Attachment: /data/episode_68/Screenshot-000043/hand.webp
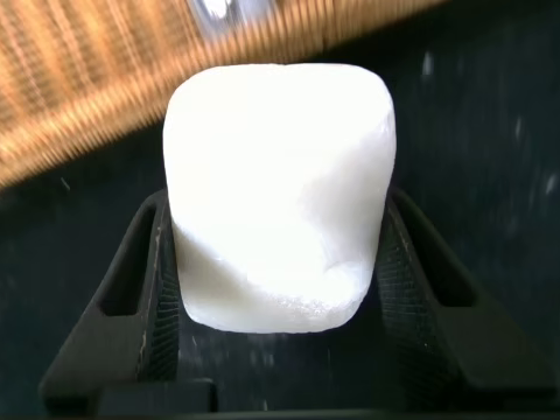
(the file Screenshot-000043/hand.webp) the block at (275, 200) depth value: 0.094m.
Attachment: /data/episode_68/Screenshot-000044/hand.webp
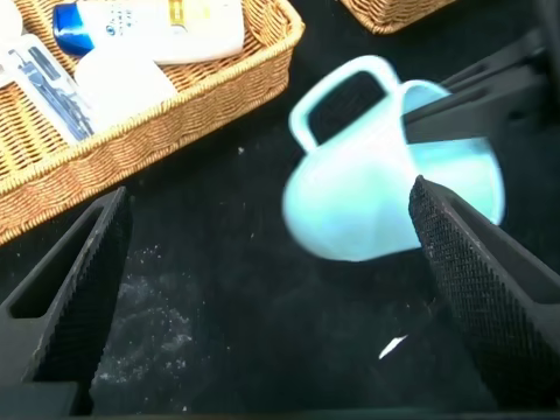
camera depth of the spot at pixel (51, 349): 0.062m.
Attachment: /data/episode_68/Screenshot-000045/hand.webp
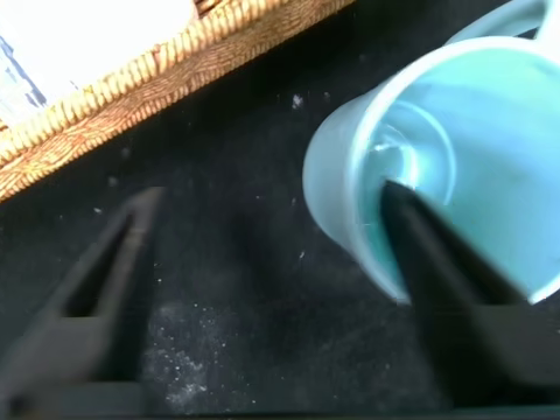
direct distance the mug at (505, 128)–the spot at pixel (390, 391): 0.155m.
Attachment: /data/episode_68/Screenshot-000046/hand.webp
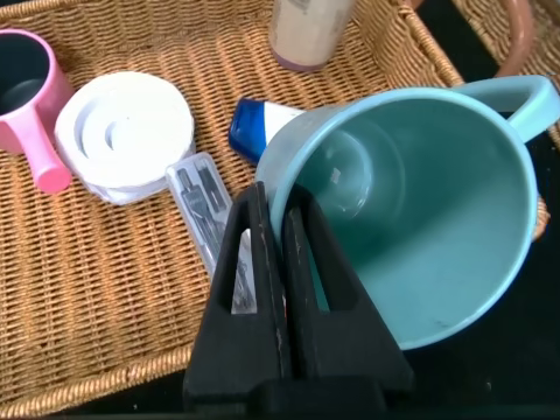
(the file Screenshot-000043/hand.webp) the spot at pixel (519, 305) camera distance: 0.225m.
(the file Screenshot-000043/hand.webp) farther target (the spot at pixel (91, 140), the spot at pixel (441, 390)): The spot at pixel (91, 140).
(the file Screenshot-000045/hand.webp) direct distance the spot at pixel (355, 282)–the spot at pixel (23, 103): 0.186m.
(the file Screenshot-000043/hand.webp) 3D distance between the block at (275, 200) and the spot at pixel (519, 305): 0.196m.
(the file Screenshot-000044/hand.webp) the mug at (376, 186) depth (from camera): 0.192m.
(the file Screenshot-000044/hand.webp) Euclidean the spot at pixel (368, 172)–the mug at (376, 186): 0.008m.
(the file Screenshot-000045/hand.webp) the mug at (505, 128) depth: 0.145m.
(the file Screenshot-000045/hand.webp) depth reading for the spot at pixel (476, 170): 0.164m.
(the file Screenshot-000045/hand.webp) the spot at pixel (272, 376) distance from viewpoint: 0.209m.
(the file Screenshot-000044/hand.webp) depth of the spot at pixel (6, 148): 0.294m.
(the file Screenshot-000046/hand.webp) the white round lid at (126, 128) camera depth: 0.285m.
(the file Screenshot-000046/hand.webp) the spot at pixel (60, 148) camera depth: 0.262m.
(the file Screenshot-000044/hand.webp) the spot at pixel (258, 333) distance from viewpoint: 0.282m.
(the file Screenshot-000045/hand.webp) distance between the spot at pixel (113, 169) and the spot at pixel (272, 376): 0.140m.
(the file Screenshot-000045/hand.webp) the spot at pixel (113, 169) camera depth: 0.182m.
